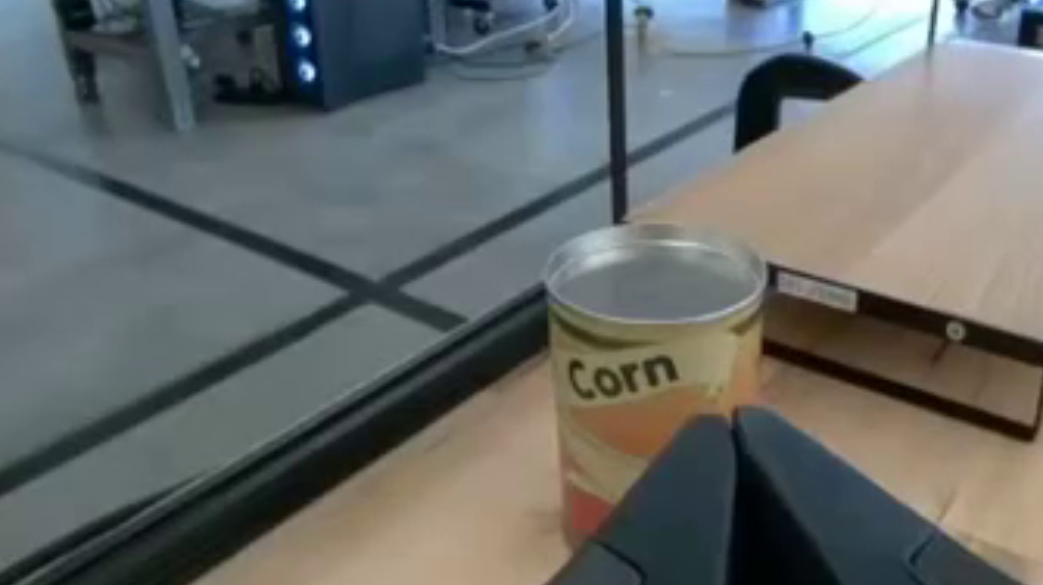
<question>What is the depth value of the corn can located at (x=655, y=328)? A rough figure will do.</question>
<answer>28 centimetres</answer>
